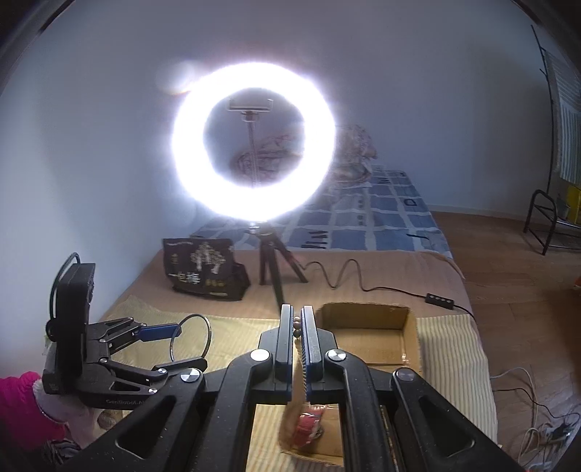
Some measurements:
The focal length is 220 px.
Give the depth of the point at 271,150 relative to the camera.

About 1100 mm.

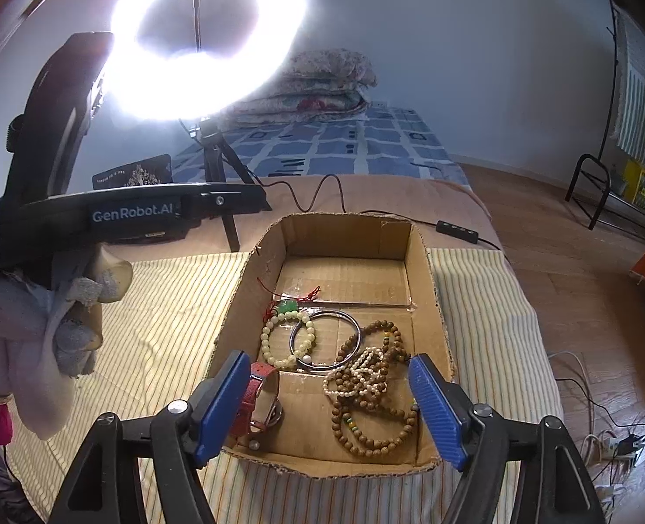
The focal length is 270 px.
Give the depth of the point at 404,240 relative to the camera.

About 317 mm.

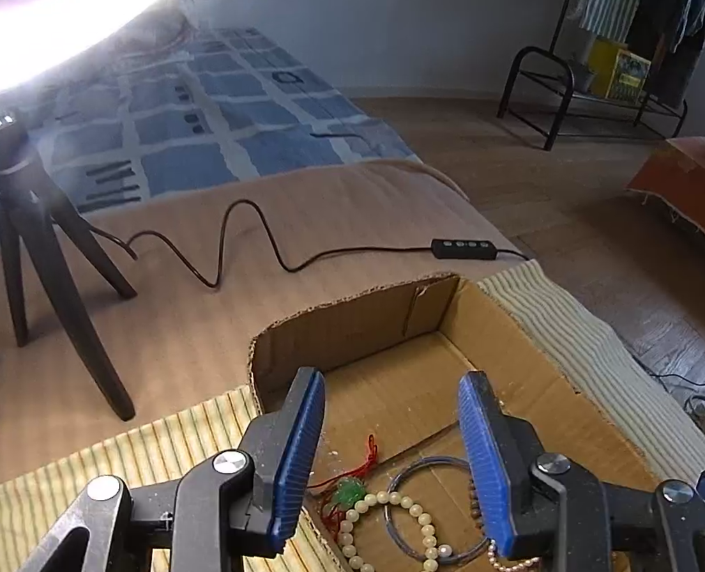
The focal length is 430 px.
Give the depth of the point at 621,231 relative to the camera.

About 1224 mm.

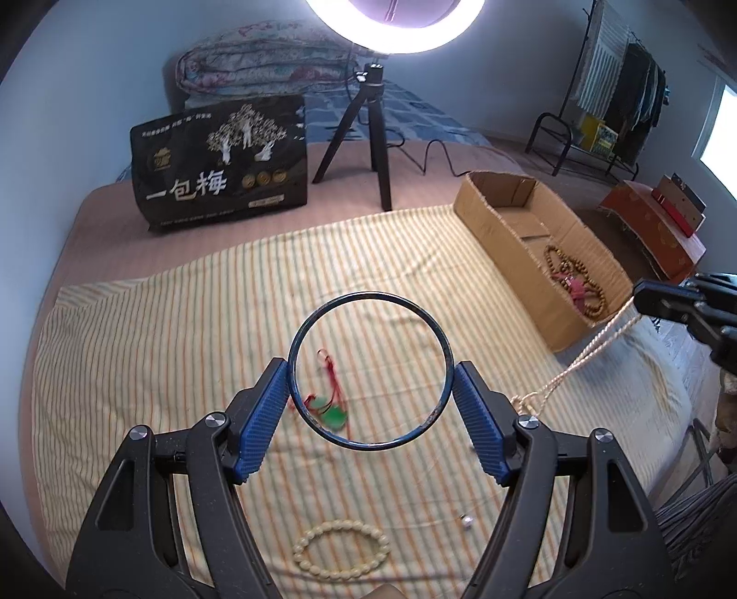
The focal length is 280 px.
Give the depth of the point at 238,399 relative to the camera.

About 85 mm.

